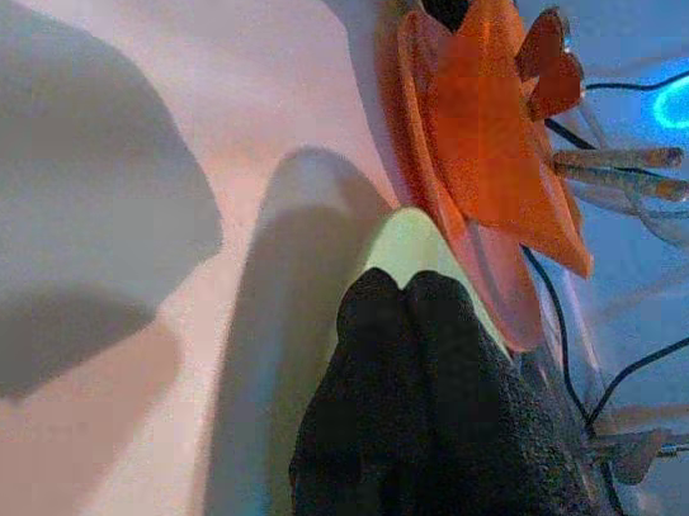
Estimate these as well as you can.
Operator: What distance separates point [529, 96] from point [284, 95] (centimeters)? Digits only.
Robot: 11.9
Operator: What distance separates point [641, 462] from point [93, 445] (centimeters)? Digits only.
Robot: 55.3
Operator: What distance separates point [353, 202] from point [226, 375] (centimeters)? Digits only.
Robot: 8.8
Operator: depth of point [567, 255]
(Unit: centimeters) Digits only.
Robot: 25.6
Operator: Compute the depth of point [529, 96] in camera coordinates. (Unit: centimeters) Digits only.
Robot: 22.2
Operator: Depth of point [93, 445] from the viewer (centimeters)? Digits only.
Robot: 8.2
Operator: Distance to point [641, 462] exceeds distance to point [284, 95] by how much (centimeters)? Digits only.
Robot: 33.4
Operator: what depth is point [353, 202] at
(Unit: centimeters) Digits only.
Robot: 18.1
